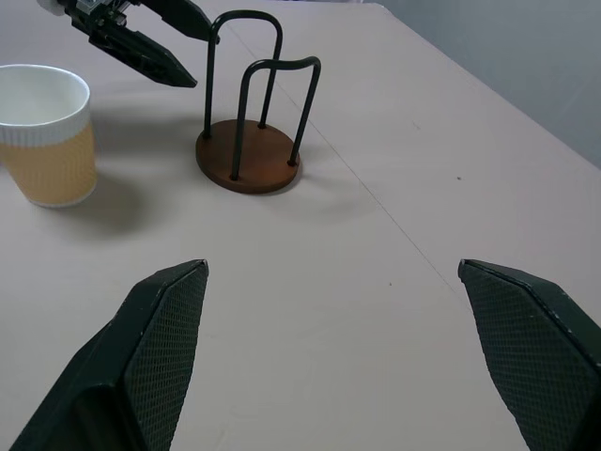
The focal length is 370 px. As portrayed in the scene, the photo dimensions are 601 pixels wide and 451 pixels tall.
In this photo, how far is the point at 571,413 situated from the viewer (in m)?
0.06

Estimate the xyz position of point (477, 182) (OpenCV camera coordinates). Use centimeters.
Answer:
(20.3, -4.8, 41.3)

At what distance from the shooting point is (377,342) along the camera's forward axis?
26.4cm

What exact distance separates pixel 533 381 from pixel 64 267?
27.8 centimetres

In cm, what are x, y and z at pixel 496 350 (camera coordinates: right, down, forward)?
(4.7, 2.9, 8.5)

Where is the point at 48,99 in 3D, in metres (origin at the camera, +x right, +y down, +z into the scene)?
(-0.179, -0.091, 0.265)

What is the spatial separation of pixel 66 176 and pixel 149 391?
24.9 centimetres

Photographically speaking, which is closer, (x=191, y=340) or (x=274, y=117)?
(x=191, y=340)

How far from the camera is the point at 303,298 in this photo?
277mm

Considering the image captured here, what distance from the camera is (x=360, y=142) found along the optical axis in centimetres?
42.2

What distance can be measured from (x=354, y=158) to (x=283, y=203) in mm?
111

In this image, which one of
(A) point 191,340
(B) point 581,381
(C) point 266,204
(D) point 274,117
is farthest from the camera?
(D) point 274,117

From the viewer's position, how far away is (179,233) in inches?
11.53

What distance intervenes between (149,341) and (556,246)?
16.55 inches

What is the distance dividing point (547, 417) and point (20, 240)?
1.027ft

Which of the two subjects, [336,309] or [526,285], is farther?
[336,309]

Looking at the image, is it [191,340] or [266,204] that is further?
[266,204]

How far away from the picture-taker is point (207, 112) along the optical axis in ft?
1.14

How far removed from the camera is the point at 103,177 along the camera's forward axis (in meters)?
0.31

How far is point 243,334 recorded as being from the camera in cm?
24.8

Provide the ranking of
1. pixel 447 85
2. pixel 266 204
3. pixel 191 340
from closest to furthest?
pixel 191 340, pixel 266 204, pixel 447 85

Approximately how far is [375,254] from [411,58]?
0.47m

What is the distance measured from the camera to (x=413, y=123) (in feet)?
1.55
